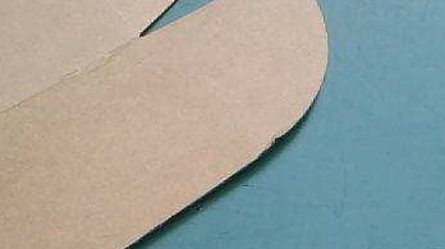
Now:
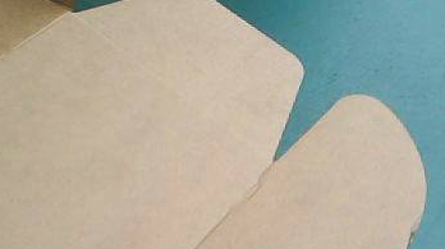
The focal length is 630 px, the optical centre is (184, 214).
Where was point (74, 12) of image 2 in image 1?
out of view
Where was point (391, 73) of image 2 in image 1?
out of view
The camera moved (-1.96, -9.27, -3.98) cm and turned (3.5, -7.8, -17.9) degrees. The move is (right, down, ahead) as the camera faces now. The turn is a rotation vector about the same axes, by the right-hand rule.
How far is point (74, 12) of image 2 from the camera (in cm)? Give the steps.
Same point in image 1: out of view, so can't triangulate
Depth: about 46.9 cm
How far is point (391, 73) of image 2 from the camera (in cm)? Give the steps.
Same point in image 1: out of view, so can't triangulate
Depth: about 47.7 cm
